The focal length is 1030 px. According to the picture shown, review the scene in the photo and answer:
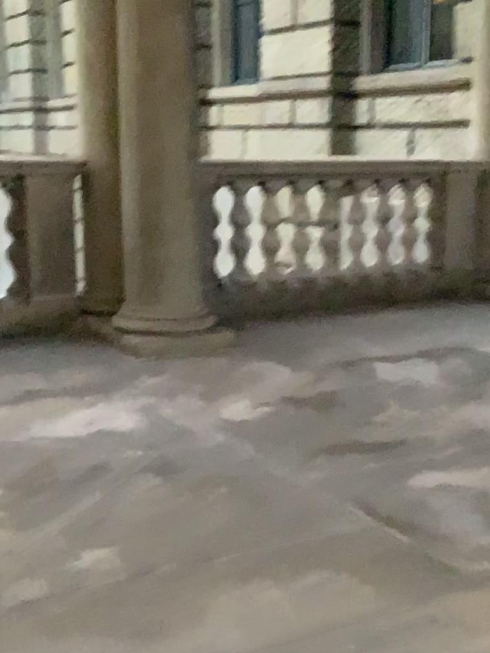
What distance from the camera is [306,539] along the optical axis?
2.88 meters

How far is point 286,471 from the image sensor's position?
3.44 meters

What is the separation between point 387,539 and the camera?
2868 millimetres

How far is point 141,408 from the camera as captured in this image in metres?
4.20

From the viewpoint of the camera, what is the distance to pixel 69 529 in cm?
296

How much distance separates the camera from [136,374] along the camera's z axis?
4.79 m

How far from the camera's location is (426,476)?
11.1 ft

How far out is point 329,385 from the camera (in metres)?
4.54

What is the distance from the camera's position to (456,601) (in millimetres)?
2480
